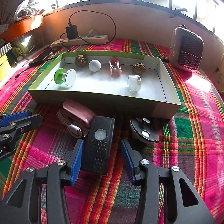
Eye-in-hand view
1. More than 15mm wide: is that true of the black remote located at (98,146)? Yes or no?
Yes.
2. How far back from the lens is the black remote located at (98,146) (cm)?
It's roughly 10.5cm from the lens.
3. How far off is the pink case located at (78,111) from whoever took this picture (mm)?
Close to 131mm.
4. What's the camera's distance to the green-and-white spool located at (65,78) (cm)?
Looks like 16.8cm.
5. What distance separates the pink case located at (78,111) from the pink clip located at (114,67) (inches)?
Roughly 5.3in.
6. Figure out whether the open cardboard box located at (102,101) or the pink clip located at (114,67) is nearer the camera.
The open cardboard box is closer to the camera.
